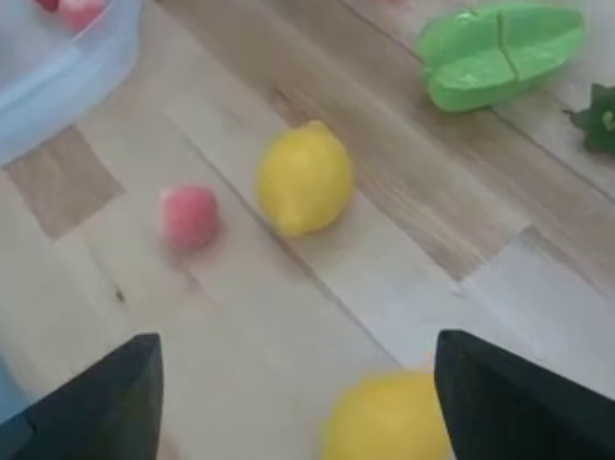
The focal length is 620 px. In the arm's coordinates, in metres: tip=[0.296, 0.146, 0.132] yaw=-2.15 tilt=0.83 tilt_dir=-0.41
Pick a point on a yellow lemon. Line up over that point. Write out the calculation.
Yellow lemon: at (387, 441)
Spot straight below the gripper: (334, 450)
Error right in the picture ≈ 0.018 m
Error up in the picture ≈ 0.002 m
Picture right, in the arm's axes = (cos(yaw), sin(yaw)) = (cos(-2.15), sin(-2.15)) = (-0.547, -0.837)
Picture up, in the arm's axes = (-sin(yaw), cos(yaw)) = (0.837, -0.547)
Move = error right · picture right + error up · picture up = 0.018 · (-0.547, -0.837) + 0.002 · (0.837, -0.547) = (-0.008, -0.016) m
New position = tip + move = (0.296, 0.146) + (-0.008, -0.016) = (0.288, 0.130) m
Length of the move = √((-0.008)² + (-0.016)²) = 0.018 m
Lined up already (within 0.02 m)? 0.018 < 0.02, so yes
